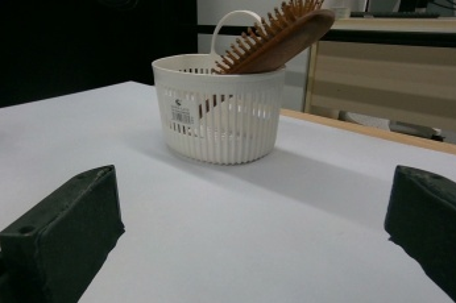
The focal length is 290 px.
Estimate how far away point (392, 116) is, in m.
1.307
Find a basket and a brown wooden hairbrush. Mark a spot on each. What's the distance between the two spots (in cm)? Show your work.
Basket: at (218, 108), depth ≈ 28.7 cm
Brown wooden hairbrush: at (281, 37), depth ≈ 23.9 cm
Offset in the image plane ≈ 7.5 cm
Depth offset = 28.7 - 23.9 = 4.8 cm
Distance = √(offset in the image plane² + depth offset²) = √(7.5² + 4.8²) = 8.9 cm
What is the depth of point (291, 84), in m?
1.516
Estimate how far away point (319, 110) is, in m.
1.518
